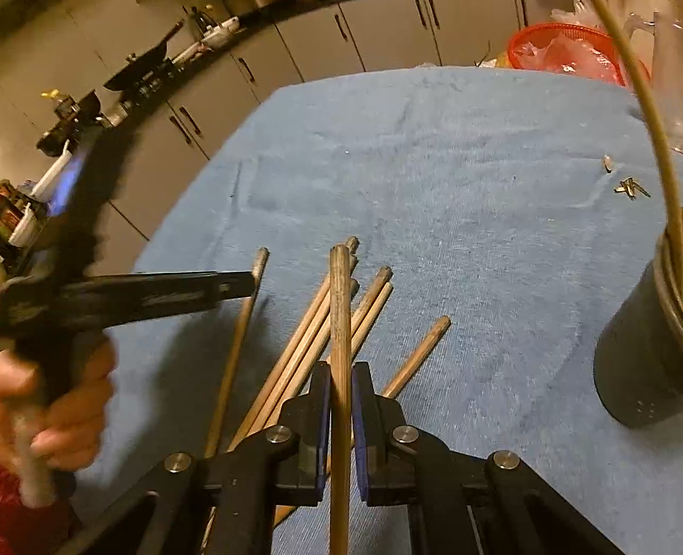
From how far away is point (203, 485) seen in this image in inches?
2.39

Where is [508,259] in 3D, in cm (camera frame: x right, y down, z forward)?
(11.4, -1.3, 20.4)

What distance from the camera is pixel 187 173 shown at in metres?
1.054

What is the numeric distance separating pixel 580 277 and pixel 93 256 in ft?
0.940

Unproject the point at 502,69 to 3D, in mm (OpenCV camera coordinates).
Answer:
(225, -291, 348)

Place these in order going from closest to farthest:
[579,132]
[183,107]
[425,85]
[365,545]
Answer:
[365,545], [579,132], [425,85], [183,107]

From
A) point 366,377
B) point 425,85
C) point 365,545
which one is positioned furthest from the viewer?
point 425,85

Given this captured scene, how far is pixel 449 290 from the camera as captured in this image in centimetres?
20.7

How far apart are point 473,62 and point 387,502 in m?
1.502

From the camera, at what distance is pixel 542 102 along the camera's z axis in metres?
0.285

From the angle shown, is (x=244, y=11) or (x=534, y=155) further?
(x=244, y=11)

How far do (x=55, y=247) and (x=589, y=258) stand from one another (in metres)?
0.312

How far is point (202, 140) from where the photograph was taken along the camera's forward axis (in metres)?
1.079

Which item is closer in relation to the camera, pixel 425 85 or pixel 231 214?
pixel 231 214

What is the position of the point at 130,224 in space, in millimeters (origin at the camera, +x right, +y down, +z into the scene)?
(-684, -175, 891)

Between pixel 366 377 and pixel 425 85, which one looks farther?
pixel 425 85

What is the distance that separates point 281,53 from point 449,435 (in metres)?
1.693

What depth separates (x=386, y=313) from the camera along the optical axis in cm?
21.3

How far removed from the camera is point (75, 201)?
11.3 cm

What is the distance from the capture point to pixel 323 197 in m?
0.300

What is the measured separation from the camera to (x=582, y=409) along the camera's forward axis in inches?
5.33

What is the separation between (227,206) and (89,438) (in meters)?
0.281

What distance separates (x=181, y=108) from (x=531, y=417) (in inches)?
49.55
